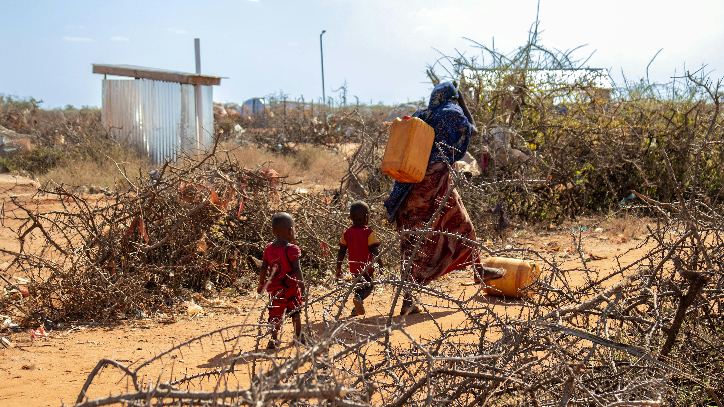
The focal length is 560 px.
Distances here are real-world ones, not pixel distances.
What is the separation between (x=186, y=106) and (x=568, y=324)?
42.0ft

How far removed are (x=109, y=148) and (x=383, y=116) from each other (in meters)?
14.2

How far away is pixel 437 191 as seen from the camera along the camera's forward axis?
4.38 metres

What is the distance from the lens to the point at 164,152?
43.1 ft

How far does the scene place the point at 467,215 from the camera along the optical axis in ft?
14.6

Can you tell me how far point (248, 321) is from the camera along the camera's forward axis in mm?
4454

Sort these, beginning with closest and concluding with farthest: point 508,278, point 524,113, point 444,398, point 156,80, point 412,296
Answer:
1. point 444,398
2. point 412,296
3. point 508,278
4. point 524,113
5. point 156,80

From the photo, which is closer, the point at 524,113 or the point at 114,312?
the point at 114,312

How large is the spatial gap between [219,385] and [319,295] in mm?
2603

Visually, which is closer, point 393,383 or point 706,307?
point 393,383

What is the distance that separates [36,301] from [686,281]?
459 cm

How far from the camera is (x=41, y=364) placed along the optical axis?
3539mm

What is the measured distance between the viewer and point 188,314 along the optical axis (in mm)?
4729

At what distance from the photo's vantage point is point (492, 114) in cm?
838

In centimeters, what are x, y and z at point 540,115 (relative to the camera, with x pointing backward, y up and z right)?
(-835, 131, 266)

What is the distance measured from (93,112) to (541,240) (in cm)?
2415

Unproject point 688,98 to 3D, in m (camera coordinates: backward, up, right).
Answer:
(-9.08, 1.71, 5.33)

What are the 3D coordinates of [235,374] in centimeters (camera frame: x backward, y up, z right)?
(-305, -93, -68)

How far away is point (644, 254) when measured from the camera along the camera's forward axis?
564cm

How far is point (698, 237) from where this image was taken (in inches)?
91.6

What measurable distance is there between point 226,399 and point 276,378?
2.92 ft

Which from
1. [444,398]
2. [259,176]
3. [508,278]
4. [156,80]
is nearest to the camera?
[444,398]

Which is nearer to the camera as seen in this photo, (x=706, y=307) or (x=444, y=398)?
(x=444, y=398)
